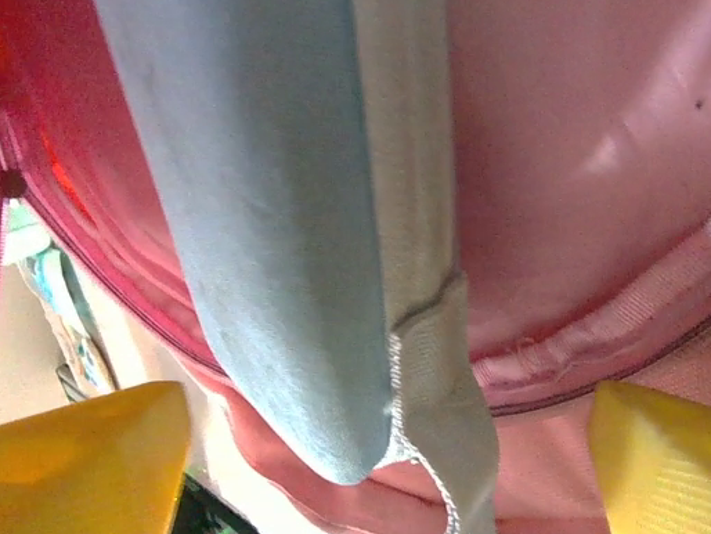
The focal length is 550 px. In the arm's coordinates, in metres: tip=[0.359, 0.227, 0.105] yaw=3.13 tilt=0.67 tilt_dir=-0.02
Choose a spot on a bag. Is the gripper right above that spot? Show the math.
Bag: pixel (291, 47)
Spot straight below the gripper: (413, 385)
Error right in the image: about -0.013 m
Error up in the image: about 0.060 m
Image right, in the arm's axes = (cos(yaw), sin(yaw)) = (cos(3.13), sin(3.13)) = (-1.000, 0.012)
Image up, in the arm's axes = (-sin(yaw), cos(yaw)) = (-0.012, -1.000)
Move = error right * image right + error up * image up = -0.013 * (-1.000, 0.012) + 0.060 * (-0.012, -1.000) = (0.012, -0.060) m
Goal = tip + move = (0.359, 0.227) + (0.012, -0.060) = (0.371, 0.167) m
Distance to move = sqrt(0.012^2 + (-0.060)^2) = 0.061 m
Lined up (within 0.02 m)? 0.061 >= 0.02, so no
